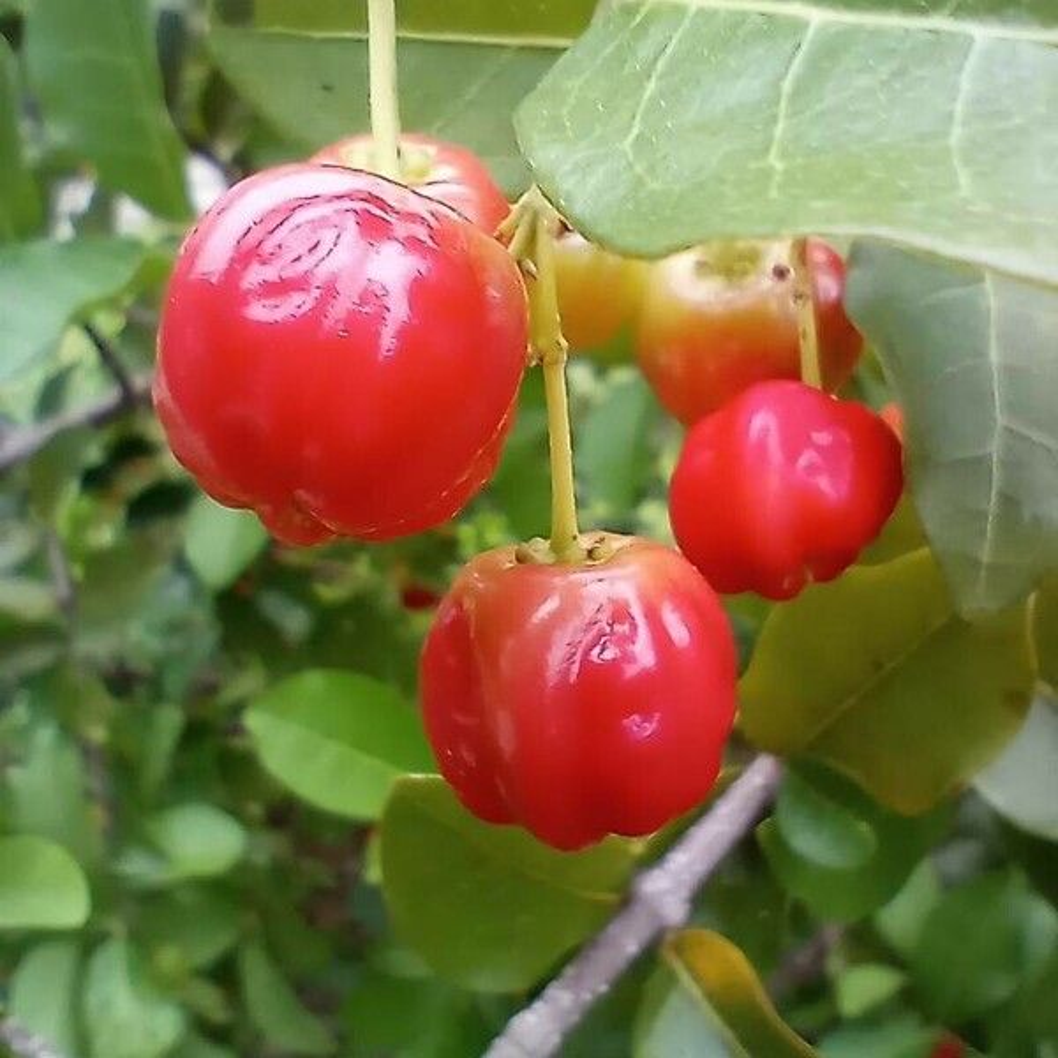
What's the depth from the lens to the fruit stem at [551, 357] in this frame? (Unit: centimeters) 17.5 cm
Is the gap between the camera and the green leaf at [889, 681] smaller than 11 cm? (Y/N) N
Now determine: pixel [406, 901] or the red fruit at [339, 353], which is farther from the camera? pixel [406, 901]
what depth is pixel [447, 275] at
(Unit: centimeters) 15.4 cm
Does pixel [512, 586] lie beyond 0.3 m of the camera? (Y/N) N
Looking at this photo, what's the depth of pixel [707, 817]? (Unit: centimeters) 22.5 cm
